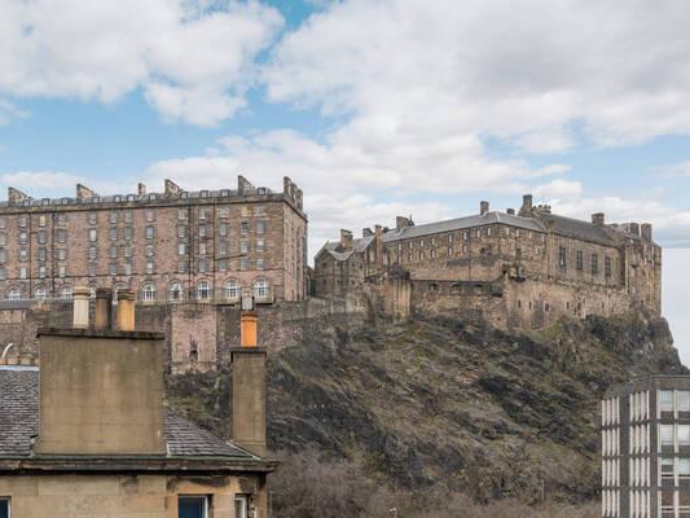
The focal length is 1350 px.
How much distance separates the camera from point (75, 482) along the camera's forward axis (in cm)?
1520

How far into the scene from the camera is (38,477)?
14993 millimetres

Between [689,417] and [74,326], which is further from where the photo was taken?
[689,417]

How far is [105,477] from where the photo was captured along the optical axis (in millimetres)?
15309

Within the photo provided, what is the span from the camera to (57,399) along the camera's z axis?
49.9ft

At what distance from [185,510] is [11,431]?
88.0 inches

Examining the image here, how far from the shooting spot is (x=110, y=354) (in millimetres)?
15488

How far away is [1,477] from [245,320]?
4.87 metres

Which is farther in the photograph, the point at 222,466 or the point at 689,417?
the point at 689,417

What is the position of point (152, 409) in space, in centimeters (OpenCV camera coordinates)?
(-224, 175, 1563)

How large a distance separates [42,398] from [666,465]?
2665 inches

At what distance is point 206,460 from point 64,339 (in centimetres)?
220

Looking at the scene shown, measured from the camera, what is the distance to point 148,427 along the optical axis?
15639mm

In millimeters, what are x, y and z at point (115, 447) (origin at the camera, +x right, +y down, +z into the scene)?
(-2625, 2158, 15426)

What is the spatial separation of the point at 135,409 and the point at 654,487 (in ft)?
218

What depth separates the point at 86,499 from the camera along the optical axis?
1523cm

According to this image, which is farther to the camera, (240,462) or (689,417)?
(689,417)

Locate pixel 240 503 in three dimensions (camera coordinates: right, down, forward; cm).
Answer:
(-127, 296, 1635)

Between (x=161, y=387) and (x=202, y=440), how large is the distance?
1.19 meters

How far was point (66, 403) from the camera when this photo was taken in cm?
1524

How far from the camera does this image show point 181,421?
17444 mm
